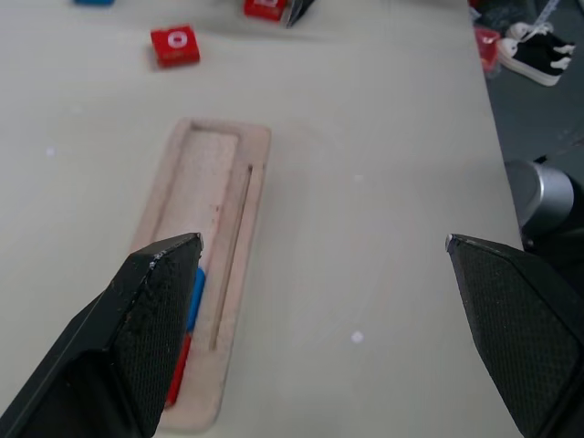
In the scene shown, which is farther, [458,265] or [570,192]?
[570,192]

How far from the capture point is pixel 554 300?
0.210 ft

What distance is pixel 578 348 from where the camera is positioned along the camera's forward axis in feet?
0.186

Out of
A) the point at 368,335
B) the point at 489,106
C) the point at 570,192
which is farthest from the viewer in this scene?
the point at 570,192

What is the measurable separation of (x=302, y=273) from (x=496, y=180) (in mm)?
143

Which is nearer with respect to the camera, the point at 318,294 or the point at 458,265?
the point at 458,265

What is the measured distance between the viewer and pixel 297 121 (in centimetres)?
23.8

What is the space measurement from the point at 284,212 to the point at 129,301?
144 mm

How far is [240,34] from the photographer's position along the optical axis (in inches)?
10.92

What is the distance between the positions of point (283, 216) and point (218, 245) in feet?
0.130

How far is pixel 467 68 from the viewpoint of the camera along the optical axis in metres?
0.283

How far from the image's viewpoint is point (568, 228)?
12.89 inches

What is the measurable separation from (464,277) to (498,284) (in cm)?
1.6

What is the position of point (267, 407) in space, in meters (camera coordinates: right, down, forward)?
(-0.011, 0.082, 0.157)

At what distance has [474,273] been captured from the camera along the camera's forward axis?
0.089m

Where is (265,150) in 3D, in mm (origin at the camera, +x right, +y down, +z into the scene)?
(-16, -43, 222)

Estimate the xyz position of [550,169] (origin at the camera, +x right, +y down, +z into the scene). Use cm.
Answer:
(25.9, -5.1, 35.6)

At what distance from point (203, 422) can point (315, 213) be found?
0.383 ft

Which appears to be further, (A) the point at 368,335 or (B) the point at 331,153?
(B) the point at 331,153

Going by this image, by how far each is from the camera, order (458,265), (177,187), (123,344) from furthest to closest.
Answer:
(177,187) → (458,265) → (123,344)

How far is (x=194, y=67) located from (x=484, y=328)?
0.247 metres

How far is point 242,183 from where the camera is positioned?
209 mm

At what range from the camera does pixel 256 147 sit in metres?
0.222
